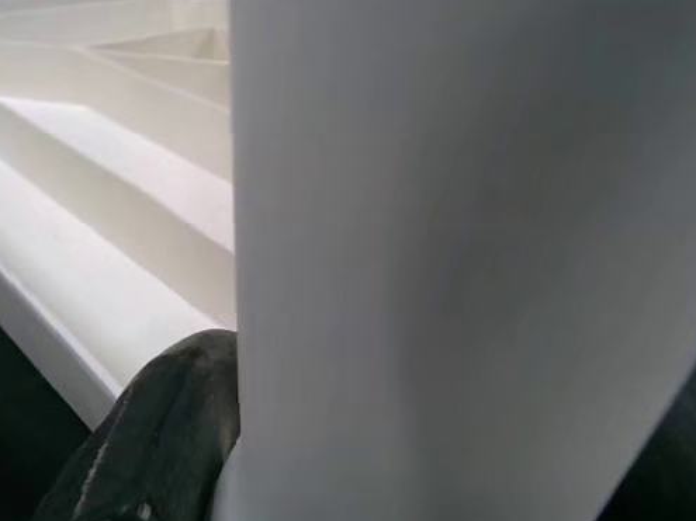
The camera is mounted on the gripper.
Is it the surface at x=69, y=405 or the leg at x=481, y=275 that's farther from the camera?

The surface at x=69, y=405

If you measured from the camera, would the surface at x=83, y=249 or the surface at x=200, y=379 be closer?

The surface at x=200, y=379

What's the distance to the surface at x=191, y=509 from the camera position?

0.061 meters

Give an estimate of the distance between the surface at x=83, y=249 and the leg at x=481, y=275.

0.165 meters

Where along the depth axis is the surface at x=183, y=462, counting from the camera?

0.060 meters

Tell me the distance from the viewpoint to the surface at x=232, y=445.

0.072 meters

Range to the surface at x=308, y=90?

0.044 meters

